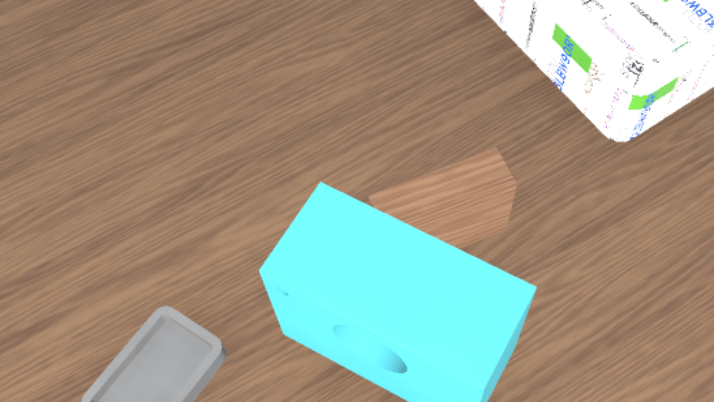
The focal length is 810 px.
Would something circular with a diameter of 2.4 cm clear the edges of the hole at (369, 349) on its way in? yes
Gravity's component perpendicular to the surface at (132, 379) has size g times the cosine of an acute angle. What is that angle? ~0°
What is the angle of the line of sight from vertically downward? ~30°
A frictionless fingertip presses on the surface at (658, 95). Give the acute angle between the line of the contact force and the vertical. ~90°
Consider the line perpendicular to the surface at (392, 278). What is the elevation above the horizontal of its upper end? ~90°
